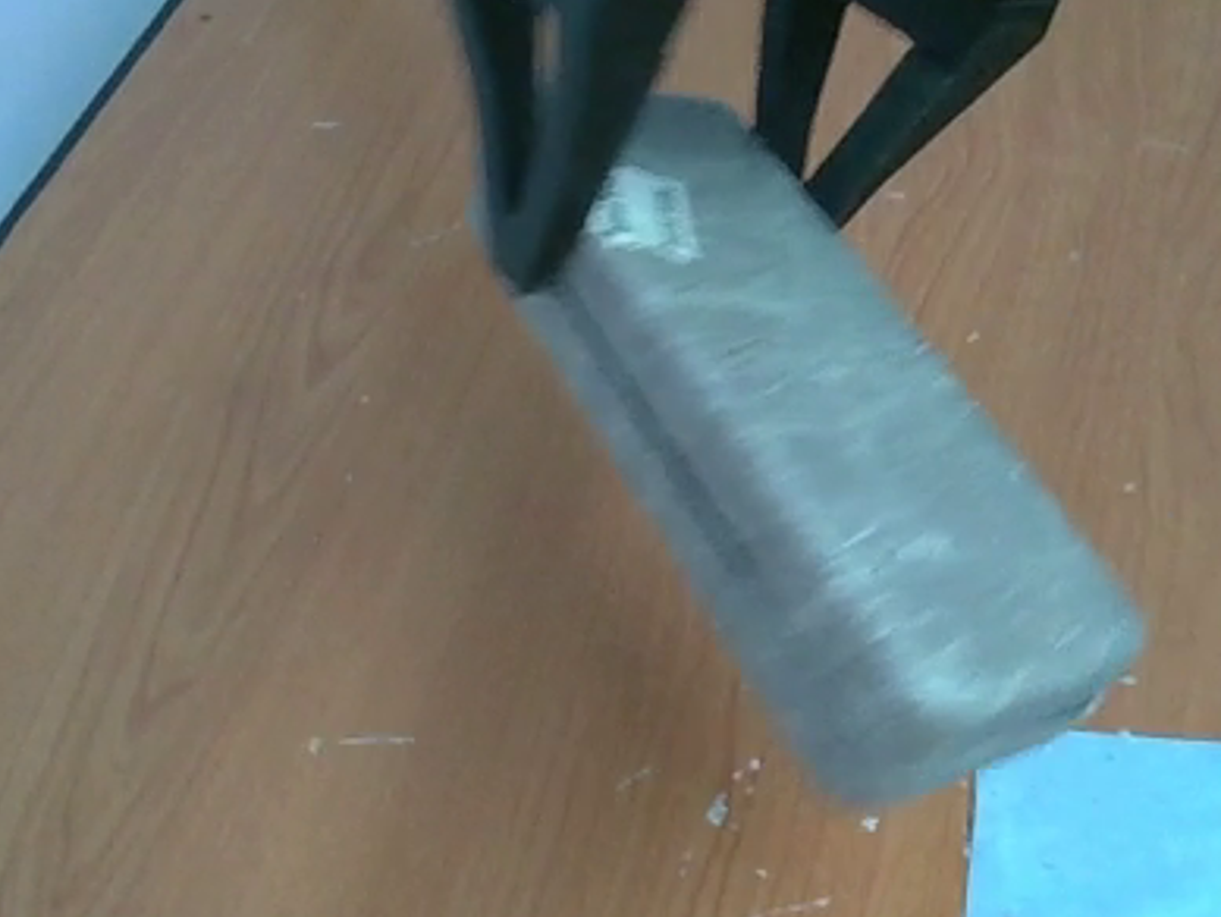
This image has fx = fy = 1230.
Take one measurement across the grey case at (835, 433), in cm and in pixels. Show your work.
Physical size ≈ 6.3 cm
Edges: (679, 555), (937, 354)
Size in pixels = √((937 - 679)² + (555 - 354)²) = 327 px
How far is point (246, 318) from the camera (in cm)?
48.2
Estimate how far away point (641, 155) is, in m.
0.244
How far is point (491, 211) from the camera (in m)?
0.236
